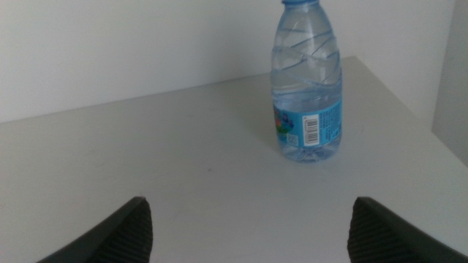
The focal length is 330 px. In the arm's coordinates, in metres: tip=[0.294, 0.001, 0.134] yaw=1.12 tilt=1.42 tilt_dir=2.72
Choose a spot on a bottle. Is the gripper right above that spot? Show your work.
Bottle: at (306, 68)
Going straight down, the gripper lands: below the picture
Offset right in the picture ≈ 0.052 m
Offset up in the picture ≈ 0.186 m
Picture right, in the arm's axes = (cos(yaw), sin(yaw)) = (cos(1.12), sin(1.12)) = (0.436, 0.900)
Picture up, in the arm's axes = (-sin(yaw), cos(yaw)) = (-0.900, 0.436)
Move = offset right × picture right + offset up × picture up = 0.052 × (0.436, 0.900) + 0.186 × (-0.900, 0.436) = (-0.145, 0.128) m
Target = tip + move = (0.294, 0.001) + (-0.145, 0.128) = (0.149, 0.129) m
Distance to move = √((-0.145)² + 0.128²) = 0.193 m
Lined up (within 0.02 m)? 0.193 ≥ 0.02, so no
